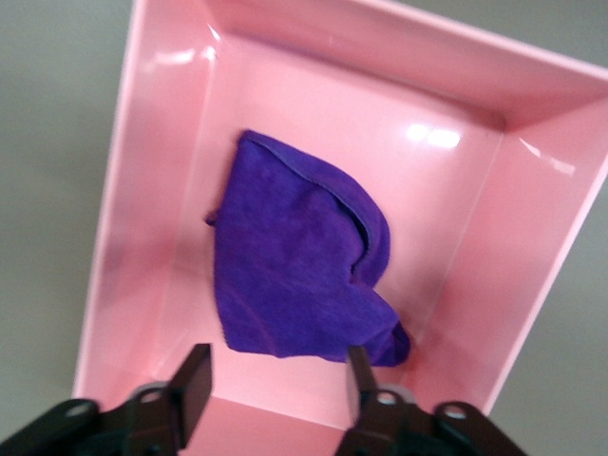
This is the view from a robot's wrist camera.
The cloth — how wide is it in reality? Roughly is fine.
13 centimeters
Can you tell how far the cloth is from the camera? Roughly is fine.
24 centimeters
